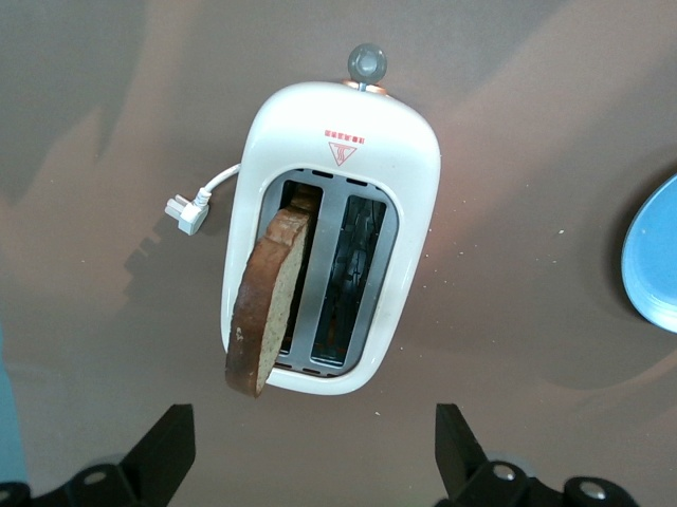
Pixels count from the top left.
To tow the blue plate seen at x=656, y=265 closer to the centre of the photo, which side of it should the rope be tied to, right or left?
Left

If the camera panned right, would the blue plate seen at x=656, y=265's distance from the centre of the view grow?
No

